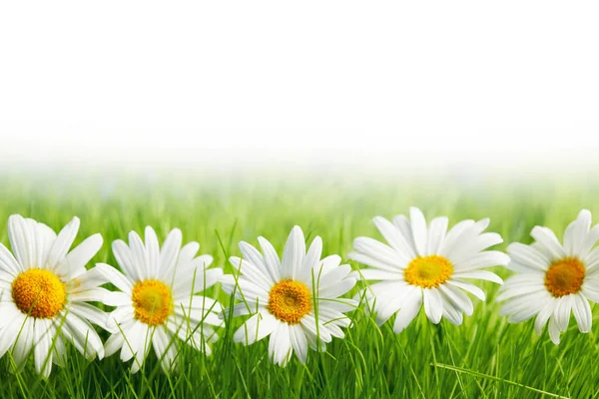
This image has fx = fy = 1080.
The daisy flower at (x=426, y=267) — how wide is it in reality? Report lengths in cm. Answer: About 5.0 cm
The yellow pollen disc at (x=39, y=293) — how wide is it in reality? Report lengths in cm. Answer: About 1.9 cm
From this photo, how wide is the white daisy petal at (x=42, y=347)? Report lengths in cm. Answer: About 0.5 cm
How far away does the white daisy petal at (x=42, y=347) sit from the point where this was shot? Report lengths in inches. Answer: About 14.0 in
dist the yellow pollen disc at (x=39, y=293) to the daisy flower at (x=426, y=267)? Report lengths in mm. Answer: About 132 mm
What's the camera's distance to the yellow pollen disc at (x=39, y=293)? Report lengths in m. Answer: About 0.359 m
